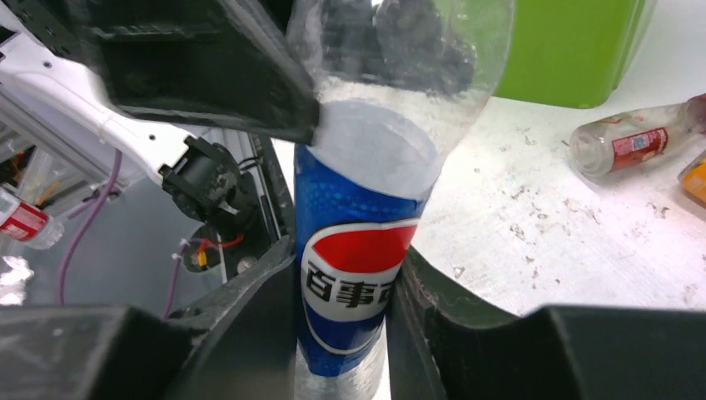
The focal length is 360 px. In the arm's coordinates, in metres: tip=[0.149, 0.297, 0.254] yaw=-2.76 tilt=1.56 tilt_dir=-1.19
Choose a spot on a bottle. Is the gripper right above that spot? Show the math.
Bottle: pixel (616, 142)
Where the gripper would land: (343, 243)
Offset right in the image ≈ 0.215 m
Offset up in the image ≈ 0.186 m
Image right, in the arm's axes = (cos(yaw), sin(yaw)) = (cos(-2.76), sin(-2.76)) = (-0.928, -0.372)
Image up, in the arm's axes = (-sin(yaw), cos(yaw)) = (0.372, -0.928)
Move = offset right * image right + offset up * image up = 0.215 * (-0.928, -0.372) + 0.186 * (0.372, -0.928) = (-0.130, -0.253) m
New position = tip + move = (0.149, 0.297) + (-0.130, -0.253) = (0.019, 0.044) m
Length of the move = sqrt((-0.130)^2 + (-0.253)^2) = 0.284 m
Lined up (within 0.02 m)? 0.284 >= 0.02, so no
